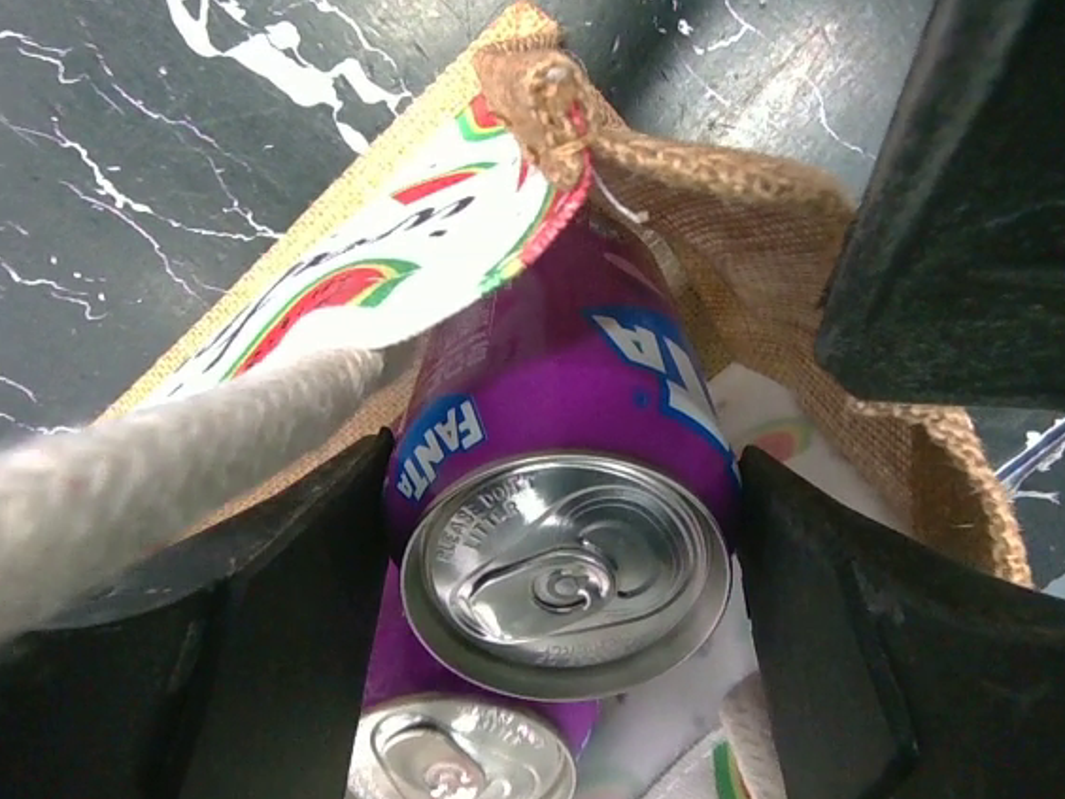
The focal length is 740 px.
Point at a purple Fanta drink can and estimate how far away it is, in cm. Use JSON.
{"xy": [563, 480], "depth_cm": 10.5}
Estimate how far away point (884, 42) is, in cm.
21.0
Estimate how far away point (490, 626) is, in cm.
11.6
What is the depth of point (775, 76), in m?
0.212
